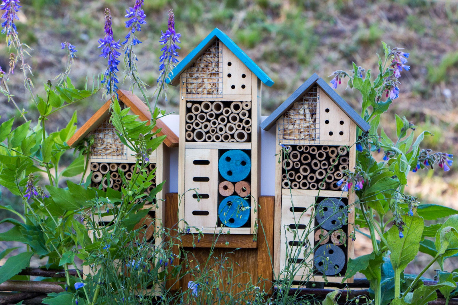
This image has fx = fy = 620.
Quick check: width of the blue painted disc at pixel (x=233, y=211)?
4 cm, roughly.
How far is the grey roof at pixel (x=304, y=89) from me, looking through this camera?
84 cm from the camera.
I need the width of the wire mesh screen at pixel (x=302, y=120).
Best guess: 5 cm.
What's the end-to-end length of the wire mesh screen at pixel (x=302, y=120)?
It's about 9 cm long.
Can I get the width of the purple flower spike at pixel (x=110, y=54)?
I'd say 3 cm.
